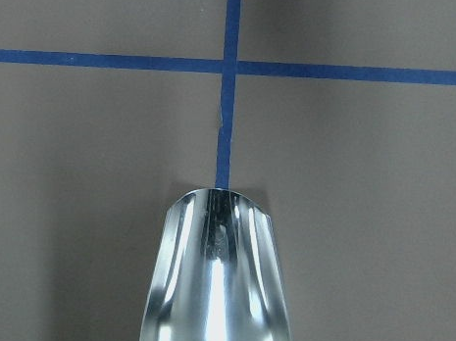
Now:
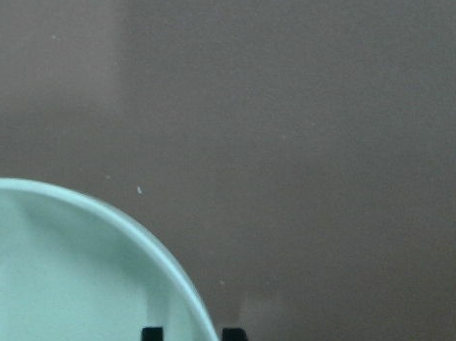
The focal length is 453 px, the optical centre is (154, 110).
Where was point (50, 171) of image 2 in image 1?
out of view
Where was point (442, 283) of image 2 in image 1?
[69, 233]
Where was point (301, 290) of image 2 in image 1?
[6, 234]
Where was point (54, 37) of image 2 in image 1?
out of view
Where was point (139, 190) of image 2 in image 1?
out of view
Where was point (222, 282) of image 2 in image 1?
out of view
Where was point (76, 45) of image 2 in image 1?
out of view
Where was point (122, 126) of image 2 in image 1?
out of view
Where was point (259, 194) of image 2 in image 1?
out of view
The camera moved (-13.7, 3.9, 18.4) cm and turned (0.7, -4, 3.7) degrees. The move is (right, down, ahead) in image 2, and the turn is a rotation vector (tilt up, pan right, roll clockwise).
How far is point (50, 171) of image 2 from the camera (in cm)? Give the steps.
Same point in image 1: out of view, so can't triangulate
Depth ~ 18.8 cm
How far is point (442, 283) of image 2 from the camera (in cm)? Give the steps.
Same point in image 1: (69, 233)
Lens distortion: small
With the camera's turn undone = (69, 233) rotated by (-0.7, 4, -3.7) degrees = (109, 242)
Shift in x = 109 - 442 = -333 px
Pixels from centre = 109 - 154 = -45 px
Depth = (focal length * move right - pixels from centre * move ahead) / shift = (453 * (-13.7) - (-45) * 18.4) / (-333) = (-6206.1 - (-828)) / (-333) = -5378.1 / (-333) = 16.2 cm
